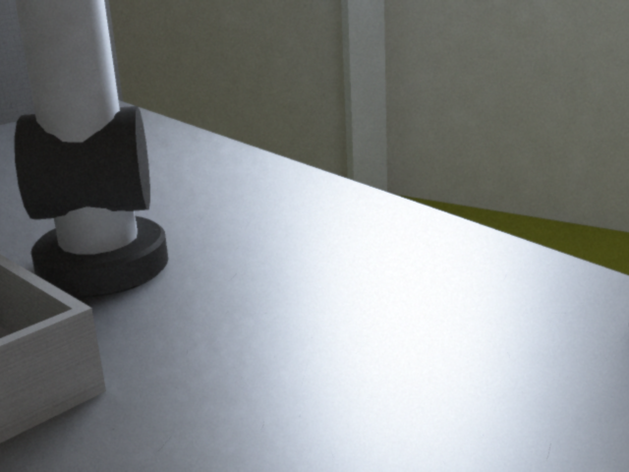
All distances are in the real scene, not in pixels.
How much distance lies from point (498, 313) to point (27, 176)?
0.451 meters

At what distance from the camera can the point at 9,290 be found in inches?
28.90

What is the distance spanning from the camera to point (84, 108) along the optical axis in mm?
788

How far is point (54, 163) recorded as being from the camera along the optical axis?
79.2 centimetres

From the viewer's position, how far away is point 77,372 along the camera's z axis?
0.654 metres

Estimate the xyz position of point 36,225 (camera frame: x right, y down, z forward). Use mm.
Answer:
(-331, -12, 1013)

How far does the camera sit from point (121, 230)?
0.848 meters

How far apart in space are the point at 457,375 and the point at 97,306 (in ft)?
1.154

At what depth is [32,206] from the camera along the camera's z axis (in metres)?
0.807

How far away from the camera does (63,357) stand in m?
0.641

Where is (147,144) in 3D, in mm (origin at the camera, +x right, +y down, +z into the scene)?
(-254, -140, 1299)

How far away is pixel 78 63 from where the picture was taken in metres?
0.773

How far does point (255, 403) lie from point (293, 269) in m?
0.235

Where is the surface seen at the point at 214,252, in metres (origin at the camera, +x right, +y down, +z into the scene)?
(-0.107, 0.017, 0.916)

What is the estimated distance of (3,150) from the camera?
1.304m
